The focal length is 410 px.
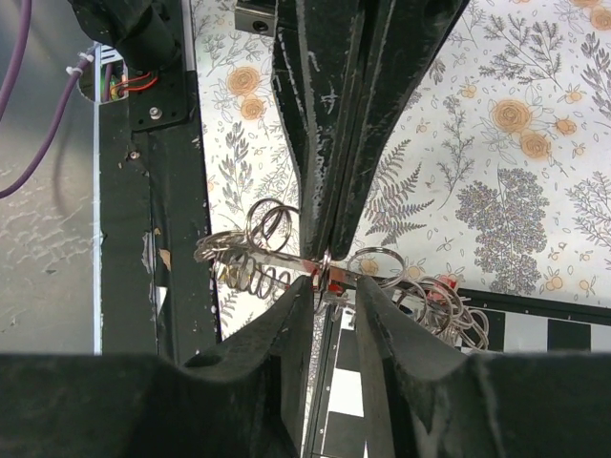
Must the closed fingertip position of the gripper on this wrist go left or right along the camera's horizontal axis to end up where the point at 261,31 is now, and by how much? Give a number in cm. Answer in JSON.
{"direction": "left", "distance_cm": 2.7}

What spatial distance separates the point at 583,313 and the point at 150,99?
50.4 cm

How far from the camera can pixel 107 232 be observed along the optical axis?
1.520ft

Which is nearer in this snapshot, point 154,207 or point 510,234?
point 510,234

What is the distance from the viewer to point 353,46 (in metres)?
0.111

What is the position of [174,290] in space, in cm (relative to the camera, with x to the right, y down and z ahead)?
(-13.4, 6.3, 43.3)

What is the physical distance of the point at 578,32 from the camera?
1.424 ft

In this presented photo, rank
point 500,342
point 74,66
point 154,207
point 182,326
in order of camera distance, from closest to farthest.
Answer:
point 500,342
point 182,326
point 154,207
point 74,66

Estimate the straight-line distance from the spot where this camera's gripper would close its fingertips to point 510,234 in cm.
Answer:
30.4

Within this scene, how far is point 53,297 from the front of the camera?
45.3 centimetres

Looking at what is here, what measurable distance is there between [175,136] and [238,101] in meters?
0.083

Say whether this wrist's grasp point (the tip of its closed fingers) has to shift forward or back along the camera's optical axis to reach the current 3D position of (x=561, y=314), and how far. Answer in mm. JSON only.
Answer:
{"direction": "forward", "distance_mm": 192}

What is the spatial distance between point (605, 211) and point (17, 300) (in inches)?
24.04

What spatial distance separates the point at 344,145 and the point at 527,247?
0.331 metres

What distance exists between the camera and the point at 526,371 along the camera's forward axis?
32 mm

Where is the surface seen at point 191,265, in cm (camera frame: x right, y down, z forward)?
(-11.7, 3.8, 43.7)

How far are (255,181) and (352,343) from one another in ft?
0.658

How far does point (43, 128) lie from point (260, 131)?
0.895ft

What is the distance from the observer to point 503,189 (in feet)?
1.315

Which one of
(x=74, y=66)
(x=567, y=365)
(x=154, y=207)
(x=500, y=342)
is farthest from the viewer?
(x=74, y=66)

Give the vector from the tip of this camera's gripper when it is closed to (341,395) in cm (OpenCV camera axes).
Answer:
(2.1, 12.5, 20.7)

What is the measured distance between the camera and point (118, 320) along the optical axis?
1.416 feet

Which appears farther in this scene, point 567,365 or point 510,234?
point 510,234

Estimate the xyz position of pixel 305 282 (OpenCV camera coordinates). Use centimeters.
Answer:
(0.0, 1.7, 13.4)

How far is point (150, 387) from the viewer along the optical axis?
0.110 feet

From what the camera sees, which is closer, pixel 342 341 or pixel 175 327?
pixel 342 341

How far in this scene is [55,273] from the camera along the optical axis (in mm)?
461
